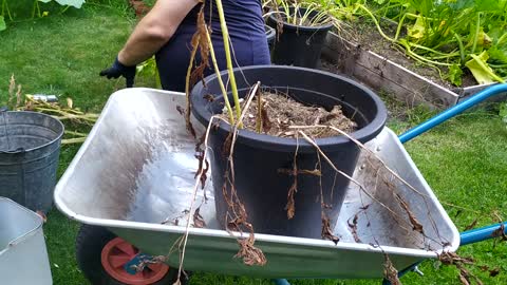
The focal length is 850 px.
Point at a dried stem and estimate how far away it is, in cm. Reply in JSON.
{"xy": [192, 202], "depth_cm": 153.1}
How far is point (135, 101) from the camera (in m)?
2.081
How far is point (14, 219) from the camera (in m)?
2.206
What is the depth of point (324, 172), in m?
1.692
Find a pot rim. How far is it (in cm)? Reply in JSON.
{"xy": [289, 141], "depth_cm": 159.8}
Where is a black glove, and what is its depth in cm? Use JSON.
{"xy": [120, 72], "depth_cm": 252.7}
